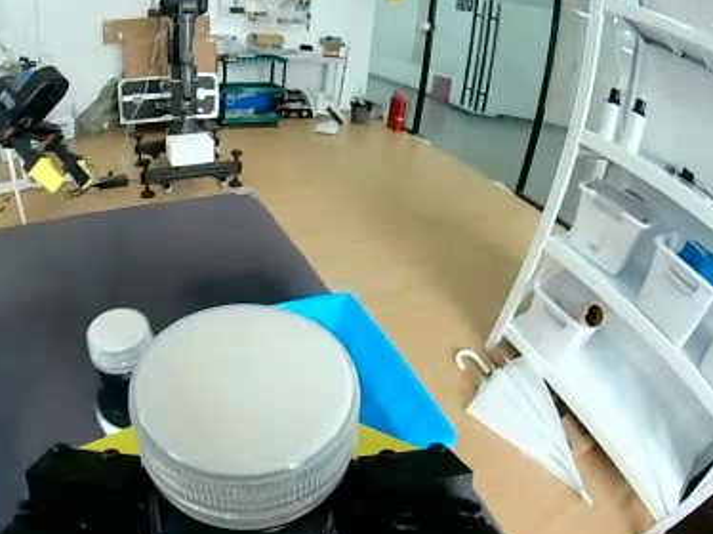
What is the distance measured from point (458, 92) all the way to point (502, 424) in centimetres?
343.9

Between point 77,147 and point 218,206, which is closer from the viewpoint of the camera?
point 218,206

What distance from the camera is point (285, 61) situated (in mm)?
3962

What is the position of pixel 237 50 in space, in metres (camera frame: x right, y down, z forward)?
(-1.143, -2.300, 3.679)

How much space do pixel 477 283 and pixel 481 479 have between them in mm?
1221

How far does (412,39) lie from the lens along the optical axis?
13.447 ft

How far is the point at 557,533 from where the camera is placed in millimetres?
1006

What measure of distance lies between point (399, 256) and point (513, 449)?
4.184 feet

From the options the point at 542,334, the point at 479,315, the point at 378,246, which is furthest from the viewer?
the point at 378,246

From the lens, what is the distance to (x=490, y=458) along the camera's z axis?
125.2cm

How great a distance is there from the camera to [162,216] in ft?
2.277

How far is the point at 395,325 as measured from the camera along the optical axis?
5.900ft

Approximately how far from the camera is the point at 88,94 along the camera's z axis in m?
3.229

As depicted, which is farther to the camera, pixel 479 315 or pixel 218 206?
pixel 479 315

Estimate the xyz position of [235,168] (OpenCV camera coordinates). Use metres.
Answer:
(-0.782, -0.657, 2.530)

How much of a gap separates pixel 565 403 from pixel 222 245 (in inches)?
58.07

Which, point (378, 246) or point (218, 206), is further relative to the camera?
point (378, 246)

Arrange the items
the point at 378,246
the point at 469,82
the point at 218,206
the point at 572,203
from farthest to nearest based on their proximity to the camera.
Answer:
the point at 469,82
the point at 572,203
the point at 378,246
the point at 218,206

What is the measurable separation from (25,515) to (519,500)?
4.702 ft

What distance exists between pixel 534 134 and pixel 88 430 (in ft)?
12.116

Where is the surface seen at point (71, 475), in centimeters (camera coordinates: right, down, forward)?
(-5.6, 4.4, 6.0)

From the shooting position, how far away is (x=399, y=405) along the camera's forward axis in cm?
41.1

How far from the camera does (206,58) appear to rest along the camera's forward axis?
3111 mm
